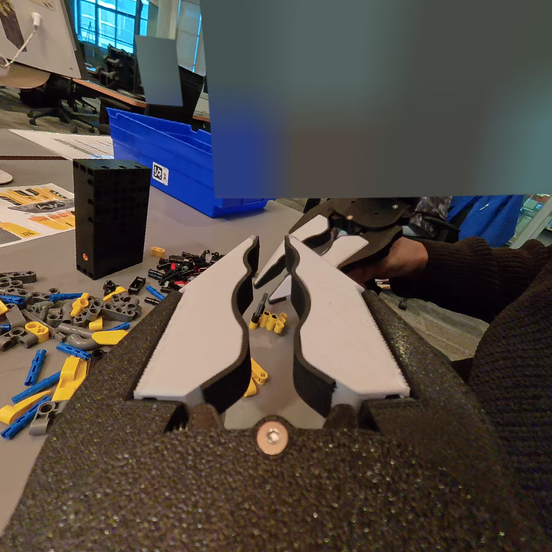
distance from camera to the dark knitted sleeve located at (x=474, y=271):
30.6 centimeters
the point at (x=327, y=313) vs the black block located at (x=110, y=219) farther:
The black block located at (x=110, y=219)
depth at the blue bin located at (x=169, y=160):
45.6 centimeters
line length the black block located at (x=110, y=219) to the dark knitted sleeve located at (x=474, y=271):
38.0 centimeters
